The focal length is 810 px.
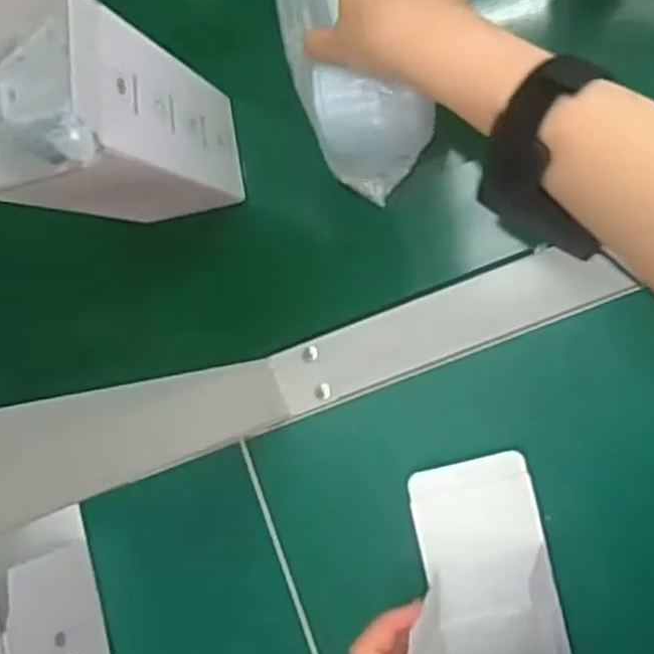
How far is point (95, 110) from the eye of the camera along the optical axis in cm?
37.5

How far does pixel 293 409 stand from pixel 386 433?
0.223ft

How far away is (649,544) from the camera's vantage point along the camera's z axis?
49.5 centimetres

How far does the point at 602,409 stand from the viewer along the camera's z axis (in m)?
0.508

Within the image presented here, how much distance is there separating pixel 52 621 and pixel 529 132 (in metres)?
0.400

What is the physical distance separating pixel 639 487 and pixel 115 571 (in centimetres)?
34.2

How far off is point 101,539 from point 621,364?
1.159ft

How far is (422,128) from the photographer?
1.532ft

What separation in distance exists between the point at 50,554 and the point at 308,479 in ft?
0.517

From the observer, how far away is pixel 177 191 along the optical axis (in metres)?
0.495

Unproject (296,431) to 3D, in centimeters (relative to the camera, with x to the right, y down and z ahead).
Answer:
(-1.7, 6.5, 53.3)

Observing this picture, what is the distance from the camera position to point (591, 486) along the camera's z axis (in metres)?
0.513

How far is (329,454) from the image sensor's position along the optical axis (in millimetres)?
538

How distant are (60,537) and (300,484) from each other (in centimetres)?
14.8

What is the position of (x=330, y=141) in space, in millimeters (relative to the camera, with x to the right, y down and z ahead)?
(3, -108, 465)

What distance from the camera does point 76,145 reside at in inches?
14.27

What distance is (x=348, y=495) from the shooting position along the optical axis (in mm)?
540

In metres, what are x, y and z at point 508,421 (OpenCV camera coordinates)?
(0.121, 0.061, 0.530)
